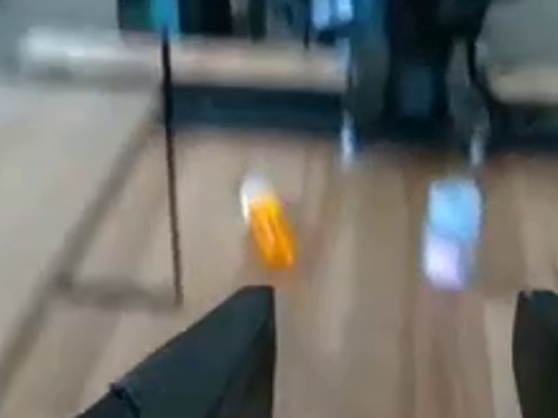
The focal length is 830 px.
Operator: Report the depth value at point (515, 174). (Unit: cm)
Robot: 66.6 centimeters
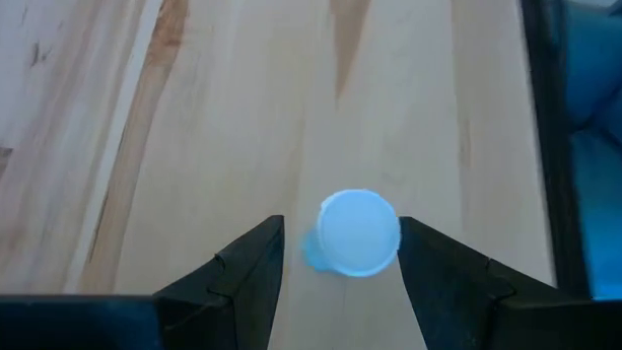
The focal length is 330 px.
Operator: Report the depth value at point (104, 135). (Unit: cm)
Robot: 16.6 centimeters
